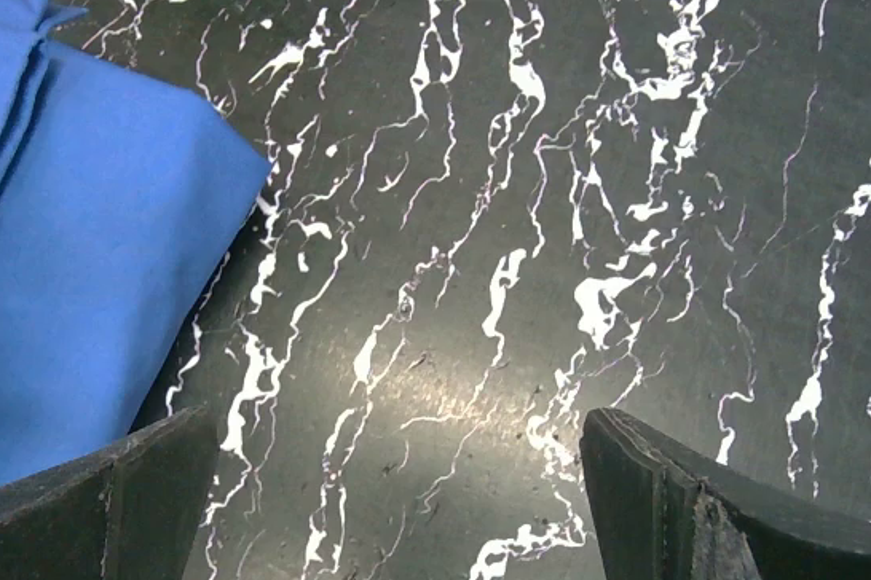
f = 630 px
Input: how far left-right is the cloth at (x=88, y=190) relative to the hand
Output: Left 14.2 cm.
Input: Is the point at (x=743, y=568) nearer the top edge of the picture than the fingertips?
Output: No.
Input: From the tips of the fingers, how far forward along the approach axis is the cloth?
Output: 15.0 cm.
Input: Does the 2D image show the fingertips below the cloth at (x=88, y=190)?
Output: Yes.
